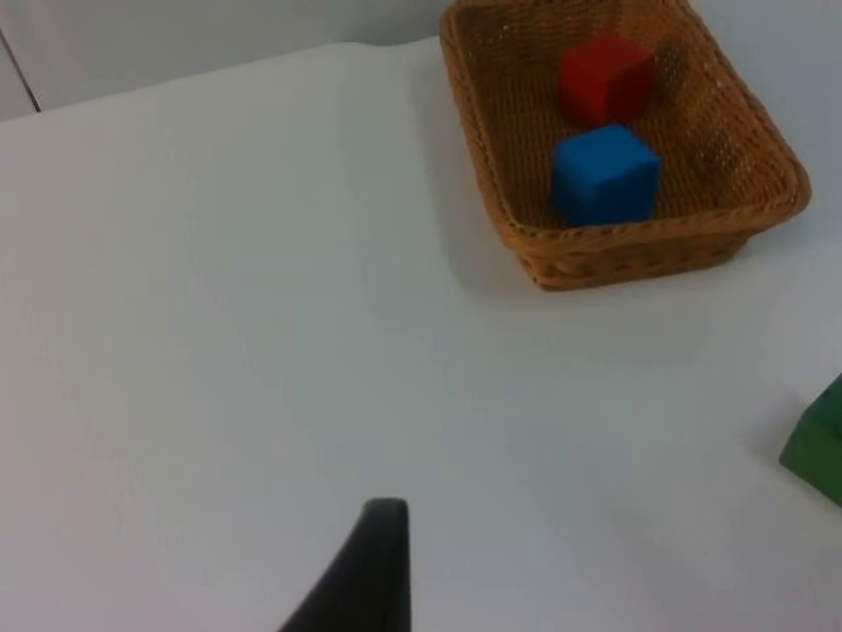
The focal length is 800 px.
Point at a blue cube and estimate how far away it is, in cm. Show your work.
Position in the image: (607, 171)
Edges: (553, 175), (658, 175)
Apparent span = 658 - 553 = 105 px
Real span ≈ 6.7 cm
Depth = focal length × real span / apparent span = 800 × 6.7 / 105 = 51.0 cm
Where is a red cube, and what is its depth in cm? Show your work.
Position in the image: (607, 82)
Edges: (561, 80), (654, 80)
Apparent span = 654 - 561 = 93 px
Real span ≈ 6.8 cm
Depth = focal length × real span / apparent span = 800 × 6.8 / 93 = 58.5 cm
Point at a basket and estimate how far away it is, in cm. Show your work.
Position in the image: (734, 181)
Edges: (473, 161), (748, 92)
Apparent span = √((748 - 473)² + (161 - 92)²) = 284 px
Real span ≈ 19.8 cm
Depth = focal length × real span / apparent span = 800 × 19.8 / 284 = 55.8 cm
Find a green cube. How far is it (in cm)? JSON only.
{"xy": [811, 454], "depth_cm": 41.9}
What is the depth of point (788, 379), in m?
0.478
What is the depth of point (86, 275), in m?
0.559
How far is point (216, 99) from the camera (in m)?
0.689
